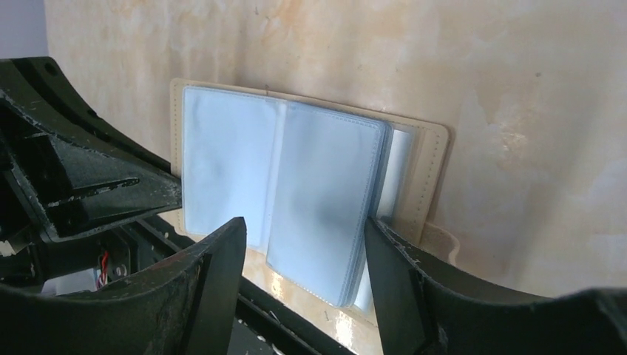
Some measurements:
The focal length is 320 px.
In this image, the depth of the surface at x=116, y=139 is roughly 0.194 m.
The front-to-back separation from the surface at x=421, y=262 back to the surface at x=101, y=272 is 0.321 m.
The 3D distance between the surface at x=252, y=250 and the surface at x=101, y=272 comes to 0.311 m.
